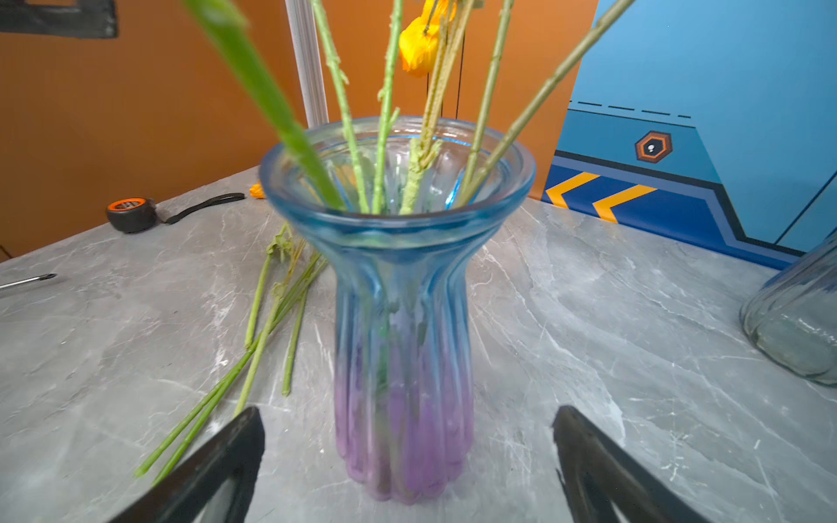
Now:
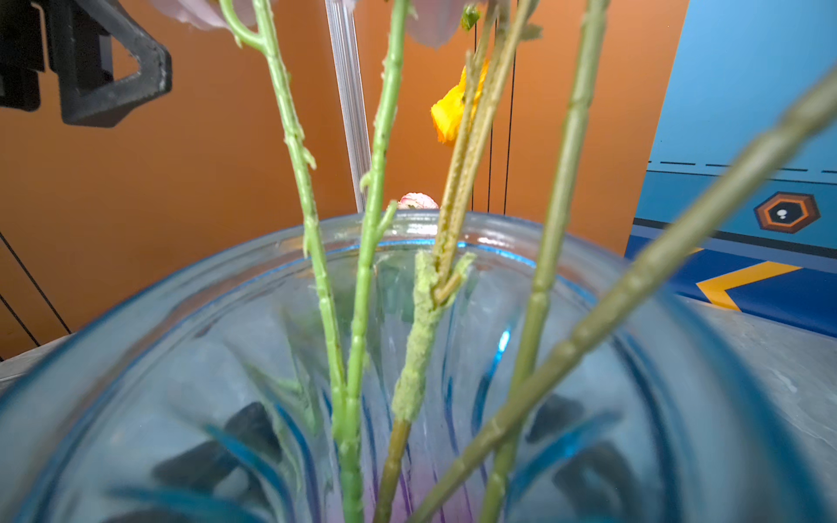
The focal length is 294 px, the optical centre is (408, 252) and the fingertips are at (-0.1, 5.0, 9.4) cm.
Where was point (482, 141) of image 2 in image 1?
[448, 75]
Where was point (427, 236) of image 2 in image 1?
[414, 132]
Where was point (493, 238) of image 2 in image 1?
[451, 133]
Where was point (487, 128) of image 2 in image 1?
[451, 67]
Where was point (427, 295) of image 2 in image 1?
[416, 163]
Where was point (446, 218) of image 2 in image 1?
[427, 119]
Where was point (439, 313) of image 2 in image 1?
[422, 173]
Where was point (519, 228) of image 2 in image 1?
[465, 125]
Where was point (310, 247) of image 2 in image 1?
[347, 134]
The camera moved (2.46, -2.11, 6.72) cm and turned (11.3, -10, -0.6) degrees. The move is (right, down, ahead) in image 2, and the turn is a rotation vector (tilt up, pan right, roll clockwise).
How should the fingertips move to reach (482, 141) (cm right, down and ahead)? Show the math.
Match in image 1: (448, 75)
Lens distortion: small
Without the rotation = (448, 75) rotated by (-11.3, 10, 0.6) degrees = (497, 142)
Parallax in x = 497 - 482 = 15 px
Pixels from centre = 497 - 408 = 89 px
Depth = (focal length * move right - pixels from centre * move ahead) / parallax = (294 * 2.46 - 89 * 6.72) / 15 = (723.24 - 598.08) / 15 = 125.16 / 15 = 8.3 cm
Right of the camera: about 2.1 cm
Down from the camera: about -2.9 cm
From the fingertips = (right, down, depth) - fingertips = (2.1, -2.9, 8.3) - (-0.1, 5.0, 9.4) = (2.2, -7.9, -1.1) cm
Between the fingers? no
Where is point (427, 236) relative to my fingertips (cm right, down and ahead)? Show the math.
Match in image 1: (414, 132)
Lens distortion: small, but non-square pixels can throw off triangulation
Depth: about 8.7 cm
Right of the camera = (x - centre x) * depth / focal length = (427 - 408) * 8.7 / 294 = 0.6 cm
Down from the camera = (y - centre y) * depth / focal length = (236 - 252) * 8.7 / 294 = -0.5 cm
From the fingertips = (right, down, depth) - fingertips = (0.6, -0.5, 8.7) - (-0.1, 5.0, 9.4) = (0.7, -5.5, -0.7) cm
Between the fingers? no
